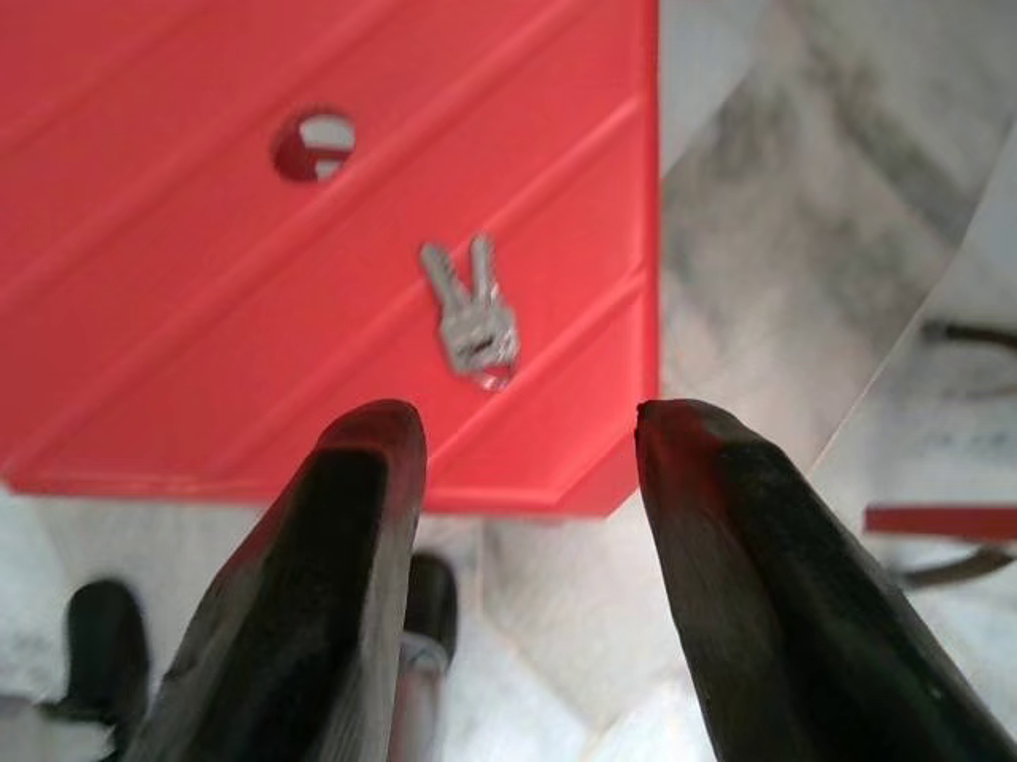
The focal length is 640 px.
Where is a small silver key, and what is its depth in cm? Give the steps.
Position in the image: (479, 329)
Edge pixels: (440, 321), (505, 304)
Size in the image = sqrt((505 - 440)^2 + (321 - 304)^2) = 67 px
True size ≈ 2.4 cm
Distance = focal length * true size / size in the image = 640 * 2.4 / 67 = 22.9 cm
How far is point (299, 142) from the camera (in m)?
0.23
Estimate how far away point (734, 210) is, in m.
0.70
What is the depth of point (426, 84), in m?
0.24
